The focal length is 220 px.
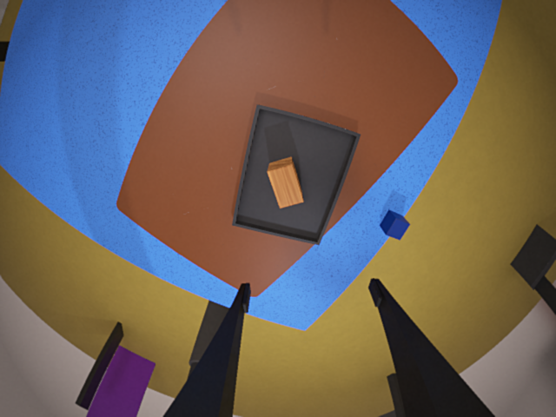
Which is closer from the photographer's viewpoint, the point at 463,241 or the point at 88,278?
the point at 463,241

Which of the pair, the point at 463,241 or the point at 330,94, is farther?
the point at 463,241

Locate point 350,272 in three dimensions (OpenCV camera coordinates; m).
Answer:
(0.102, 0.089, 0.294)

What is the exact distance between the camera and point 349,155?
0.706 ft

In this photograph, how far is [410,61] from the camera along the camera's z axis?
0.173 metres

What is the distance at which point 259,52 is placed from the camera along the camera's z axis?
181 millimetres

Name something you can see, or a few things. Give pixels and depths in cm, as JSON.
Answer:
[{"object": "block", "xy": [285, 182], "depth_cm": 20.2}, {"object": "cube", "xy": [394, 225], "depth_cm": 23.2}, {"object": "tray", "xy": [314, 167], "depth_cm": 22.8}]

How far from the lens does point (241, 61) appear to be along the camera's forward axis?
0.185 meters

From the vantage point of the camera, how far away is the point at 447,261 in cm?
106.7

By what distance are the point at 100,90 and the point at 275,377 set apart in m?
2.378

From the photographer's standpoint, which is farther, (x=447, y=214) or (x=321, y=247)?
(x=447, y=214)

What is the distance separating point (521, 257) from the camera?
100.5 cm

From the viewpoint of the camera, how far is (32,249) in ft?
4.065

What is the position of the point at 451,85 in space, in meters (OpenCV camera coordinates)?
(0.201, -0.143, 0.177)

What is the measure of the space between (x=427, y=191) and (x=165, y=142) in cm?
106.0

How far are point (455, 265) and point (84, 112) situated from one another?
172.3 cm

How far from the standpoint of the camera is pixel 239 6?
0.157 meters

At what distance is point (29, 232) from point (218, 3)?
248.4 cm
